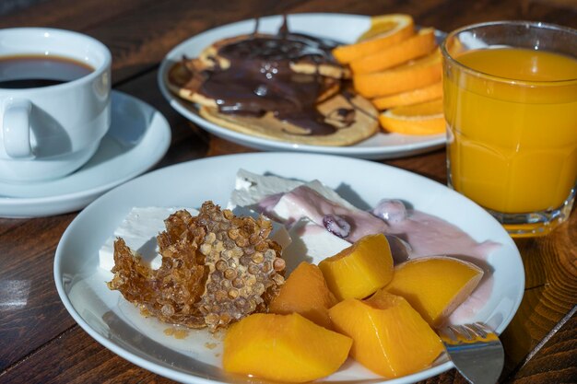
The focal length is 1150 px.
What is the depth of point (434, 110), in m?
0.76
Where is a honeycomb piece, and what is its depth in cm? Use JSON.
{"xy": [204, 270], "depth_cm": 57.3}
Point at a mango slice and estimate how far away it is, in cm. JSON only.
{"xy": [386, 334], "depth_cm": 54.4}
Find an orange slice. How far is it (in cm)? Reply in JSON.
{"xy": [400, 77], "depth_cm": 77.8}
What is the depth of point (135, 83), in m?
0.84
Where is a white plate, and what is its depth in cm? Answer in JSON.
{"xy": [313, 28], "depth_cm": 91.0}
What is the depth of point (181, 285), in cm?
56.5
